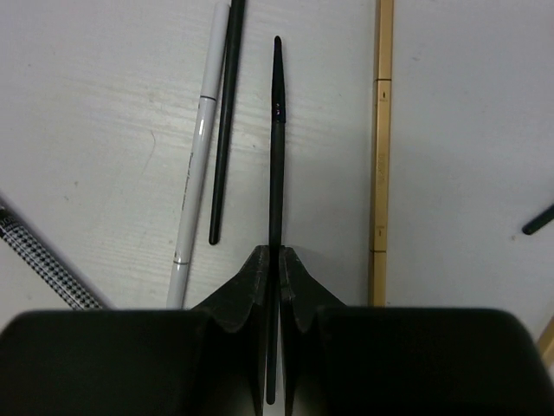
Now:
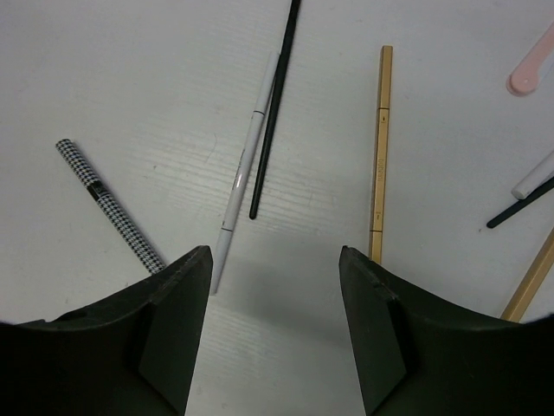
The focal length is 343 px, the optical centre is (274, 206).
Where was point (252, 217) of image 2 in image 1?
[212, 242]
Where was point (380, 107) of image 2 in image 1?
[378, 78]
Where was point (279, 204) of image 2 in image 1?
[247, 222]
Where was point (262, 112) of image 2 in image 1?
[213, 97]
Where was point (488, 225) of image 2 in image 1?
[524, 231]
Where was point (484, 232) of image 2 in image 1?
[518, 240]
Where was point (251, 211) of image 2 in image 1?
[211, 235]
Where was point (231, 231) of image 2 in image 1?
[187, 264]
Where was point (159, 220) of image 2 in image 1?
[93, 254]
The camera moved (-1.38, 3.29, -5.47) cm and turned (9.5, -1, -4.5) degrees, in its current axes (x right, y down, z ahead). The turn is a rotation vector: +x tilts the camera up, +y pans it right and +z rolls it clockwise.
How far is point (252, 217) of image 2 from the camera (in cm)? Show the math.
In image 1: (212, 242)
Lens distortion: small
With the camera's turn undone = (212, 242) rotated by (-9.5, 1, 4.5) degrees = (211, 296)
Parallax in y = 296 - 217 = 79 px
Pixels from centre = 296 - 206 = 90 px
Depth = (focal length * move down - pixels from centre * move ahead) / parallax = (343 * 3.29 - 90 * (-5.47)) / 79 = (1128.47 - (-492.3)) / 79 = 1620.77 / 79 = 20.5 cm
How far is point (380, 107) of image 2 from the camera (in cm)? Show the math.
In image 1: (378, 78)
Lens distortion: small
With the camera's turn undone = (378, 78) rotated by (-9.5, 1, 4.5) degrees = (387, 147)
Parallax in y = 147 - 107 = 40 px
Pixels from centre = 147 - 206 = -59 px
Depth = (focal length * move down - pixels from centre * move ahead) / parallax = (343 * 3.29 - (-59) * (-5.47)) / 40 = (1128.47 - 322.73) / 40 = 805.74 / 40 = 20.1 cm
